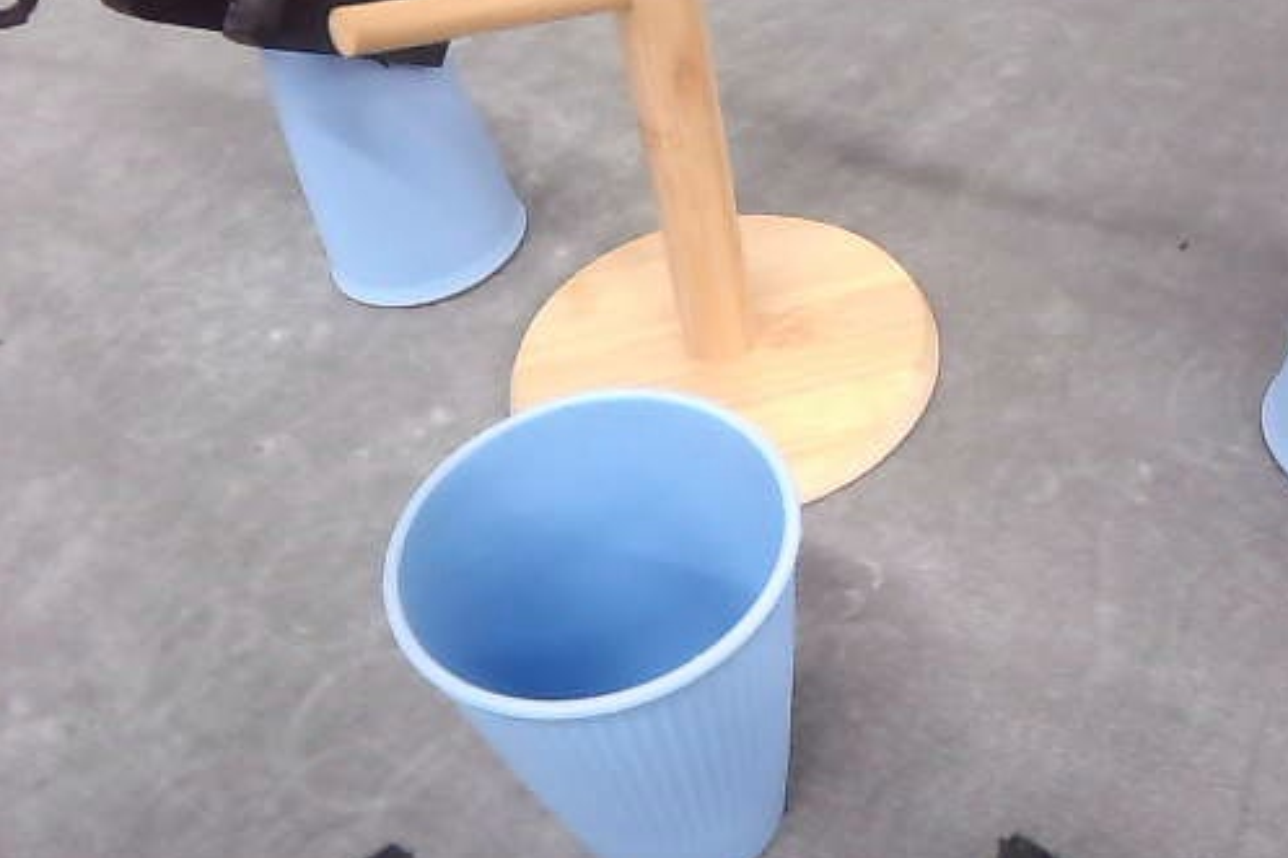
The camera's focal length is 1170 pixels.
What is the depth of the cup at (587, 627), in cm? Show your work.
Actual span: about 9.9 cm
Endpoints: (578, 837), (599, 392)
Apparent span = sqrt((599 - 578)^2 + (837 - 392)^2) = 445 px
Depth = focal length * actual span / apparent span = 1170 * 9.9 / 445 = 26.0 cm
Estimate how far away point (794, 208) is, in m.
0.471
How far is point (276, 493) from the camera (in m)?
0.413
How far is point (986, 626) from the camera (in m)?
0.332
